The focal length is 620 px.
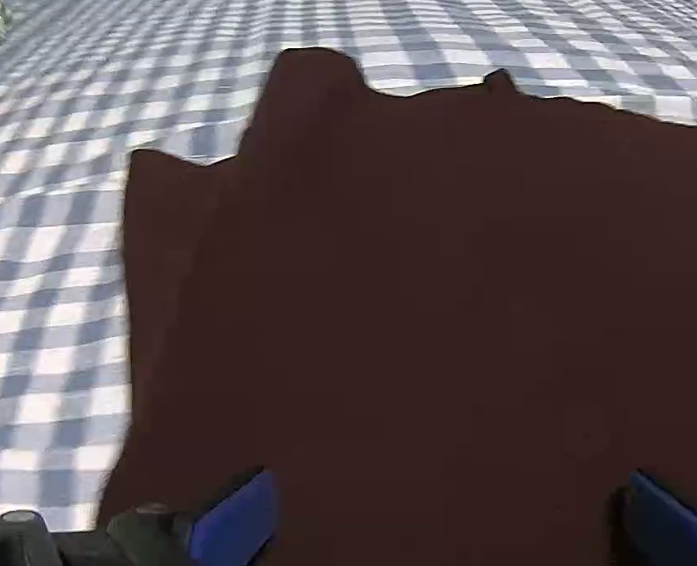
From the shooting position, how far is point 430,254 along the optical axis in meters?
0.23

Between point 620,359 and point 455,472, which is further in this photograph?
point 620,359

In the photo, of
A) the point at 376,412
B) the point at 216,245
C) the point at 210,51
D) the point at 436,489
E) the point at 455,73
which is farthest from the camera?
the point at 210,51

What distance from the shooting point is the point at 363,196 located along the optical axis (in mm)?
264

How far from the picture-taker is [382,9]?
22.65 inches

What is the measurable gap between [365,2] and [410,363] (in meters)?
0.51

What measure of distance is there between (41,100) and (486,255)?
0.39 meters

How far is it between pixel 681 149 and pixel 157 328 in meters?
0.29

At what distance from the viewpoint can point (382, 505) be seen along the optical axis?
0.15 m

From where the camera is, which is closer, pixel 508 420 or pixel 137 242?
pixel 508 420

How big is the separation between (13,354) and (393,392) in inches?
6.13

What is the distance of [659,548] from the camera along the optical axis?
109 mm

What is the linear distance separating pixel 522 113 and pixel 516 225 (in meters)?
0.11

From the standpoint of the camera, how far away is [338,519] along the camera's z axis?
15.1 centimetres

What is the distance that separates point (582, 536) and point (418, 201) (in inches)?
6.23

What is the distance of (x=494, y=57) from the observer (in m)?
0.45

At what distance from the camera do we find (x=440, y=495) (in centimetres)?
15.6

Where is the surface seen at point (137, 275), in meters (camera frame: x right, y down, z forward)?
(-0.082, -0.004, 0.229)

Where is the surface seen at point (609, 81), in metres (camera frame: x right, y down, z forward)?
(0.192, -0.157, 0.421)

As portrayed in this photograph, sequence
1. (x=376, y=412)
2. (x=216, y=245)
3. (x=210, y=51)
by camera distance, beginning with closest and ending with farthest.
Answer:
(x=376, y=412) < (x=216, y=245) < (x=210, y=51)

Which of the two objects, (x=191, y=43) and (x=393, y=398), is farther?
(x=191, y=43)

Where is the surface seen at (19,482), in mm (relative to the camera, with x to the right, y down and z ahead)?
(-112, 62, 177)

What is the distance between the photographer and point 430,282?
0.736 ft
